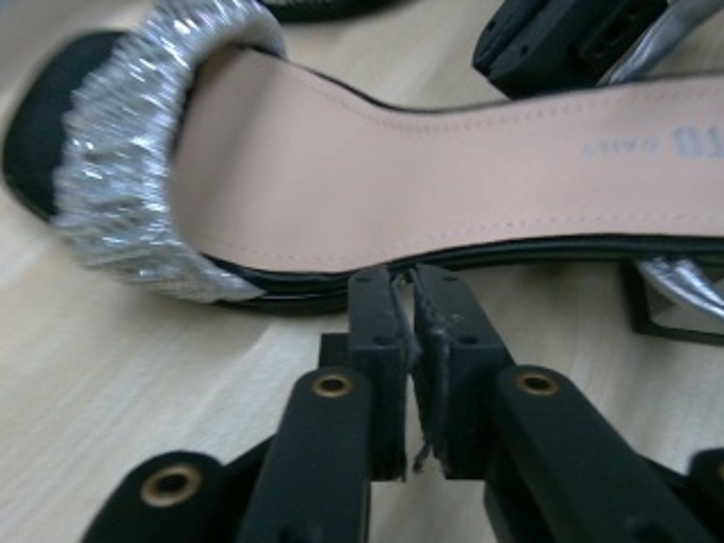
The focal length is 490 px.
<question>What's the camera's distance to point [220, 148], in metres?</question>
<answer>0.141 m.</answer>
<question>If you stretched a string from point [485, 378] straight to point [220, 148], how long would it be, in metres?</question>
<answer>approx 0.104 m</answer>
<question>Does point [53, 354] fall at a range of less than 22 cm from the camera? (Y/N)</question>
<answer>Y</answer>
